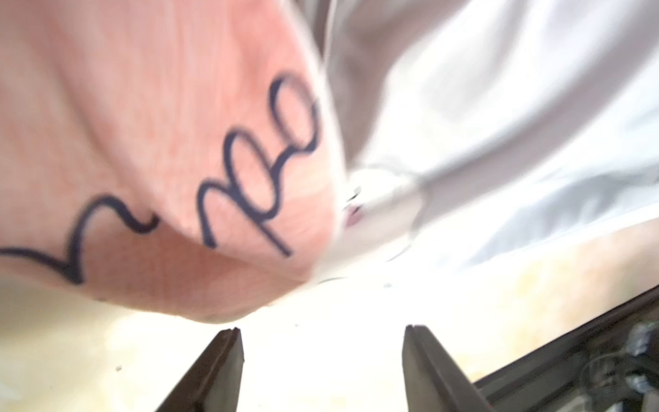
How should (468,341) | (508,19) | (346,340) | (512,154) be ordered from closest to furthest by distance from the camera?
(508,19) → (512,154) → (346,340) → (468,341)

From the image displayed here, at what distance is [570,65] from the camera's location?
0.124 metres

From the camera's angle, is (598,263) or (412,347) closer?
(412,347)

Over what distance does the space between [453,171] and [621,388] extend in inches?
14.28

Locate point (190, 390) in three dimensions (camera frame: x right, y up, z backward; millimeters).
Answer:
(-31, -38, -72)

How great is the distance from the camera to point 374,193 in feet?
0.464

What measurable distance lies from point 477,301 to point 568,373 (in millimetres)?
156

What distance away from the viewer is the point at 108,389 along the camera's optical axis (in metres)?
0.141

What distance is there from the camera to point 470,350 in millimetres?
252

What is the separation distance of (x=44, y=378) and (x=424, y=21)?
0.197 metres

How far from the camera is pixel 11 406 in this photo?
0.126m

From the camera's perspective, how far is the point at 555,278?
300 mm

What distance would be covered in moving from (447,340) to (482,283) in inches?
1.93

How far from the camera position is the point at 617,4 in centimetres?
11.8

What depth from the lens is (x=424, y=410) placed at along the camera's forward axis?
0.087 metres

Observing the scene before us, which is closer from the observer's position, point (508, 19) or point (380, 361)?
point (508, 19)

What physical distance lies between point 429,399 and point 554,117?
4.57 inches

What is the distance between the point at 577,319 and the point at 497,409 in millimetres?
125

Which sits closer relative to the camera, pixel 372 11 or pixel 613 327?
pixel 372 11

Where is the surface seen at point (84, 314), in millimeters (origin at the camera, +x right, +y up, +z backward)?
(-103, -42, -133)

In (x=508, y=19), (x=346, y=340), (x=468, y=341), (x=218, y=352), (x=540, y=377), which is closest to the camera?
(x=218, y=352)

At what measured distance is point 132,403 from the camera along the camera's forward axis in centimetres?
14.7

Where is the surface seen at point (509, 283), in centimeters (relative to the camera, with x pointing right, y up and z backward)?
(14.4, -5.7, -26.8)
